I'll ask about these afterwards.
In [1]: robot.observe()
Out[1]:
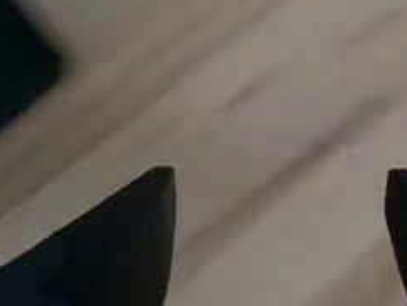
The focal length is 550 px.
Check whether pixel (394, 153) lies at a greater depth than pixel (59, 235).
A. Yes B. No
A. Yes

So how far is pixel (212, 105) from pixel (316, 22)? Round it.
6 cm

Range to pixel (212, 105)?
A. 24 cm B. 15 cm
A. 24 cm

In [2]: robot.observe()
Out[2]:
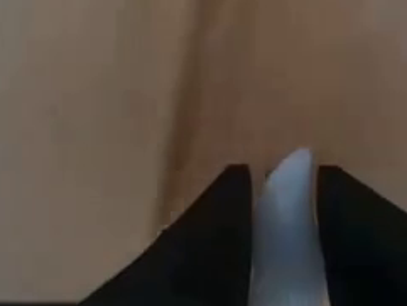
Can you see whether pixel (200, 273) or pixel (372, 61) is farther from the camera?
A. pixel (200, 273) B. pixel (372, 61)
B. pixel (372, 61)

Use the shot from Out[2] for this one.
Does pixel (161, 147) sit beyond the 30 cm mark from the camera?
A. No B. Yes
A. No

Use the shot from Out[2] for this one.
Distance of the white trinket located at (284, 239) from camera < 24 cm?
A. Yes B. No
A. Yes

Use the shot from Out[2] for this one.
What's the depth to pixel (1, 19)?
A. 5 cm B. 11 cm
B. 11 cm

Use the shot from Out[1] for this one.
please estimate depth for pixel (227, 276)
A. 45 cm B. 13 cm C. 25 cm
C. 25 cm

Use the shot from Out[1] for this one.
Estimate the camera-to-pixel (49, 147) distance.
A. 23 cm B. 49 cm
A. 23 cm

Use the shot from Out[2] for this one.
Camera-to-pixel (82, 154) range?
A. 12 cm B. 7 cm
A. 12 cm

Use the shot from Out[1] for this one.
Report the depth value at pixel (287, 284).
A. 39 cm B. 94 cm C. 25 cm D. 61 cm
C. 25 cm

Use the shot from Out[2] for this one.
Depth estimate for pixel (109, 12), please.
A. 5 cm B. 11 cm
B. 11 cm

